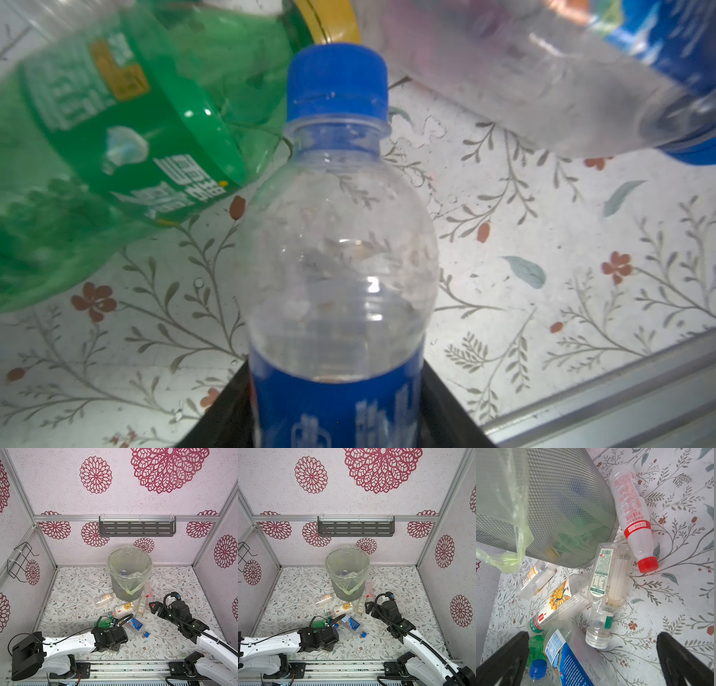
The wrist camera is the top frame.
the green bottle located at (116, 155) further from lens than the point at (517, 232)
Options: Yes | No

No

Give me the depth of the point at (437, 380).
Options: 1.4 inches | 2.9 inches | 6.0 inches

2.9 inches

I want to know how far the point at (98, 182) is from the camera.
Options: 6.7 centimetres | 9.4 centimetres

6.7 centimetres

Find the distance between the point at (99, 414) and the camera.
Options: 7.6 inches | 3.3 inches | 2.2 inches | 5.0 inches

5.0 inches

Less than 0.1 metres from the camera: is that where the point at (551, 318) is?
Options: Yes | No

No

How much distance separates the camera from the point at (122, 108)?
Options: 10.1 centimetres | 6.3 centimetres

6.3 centimetres

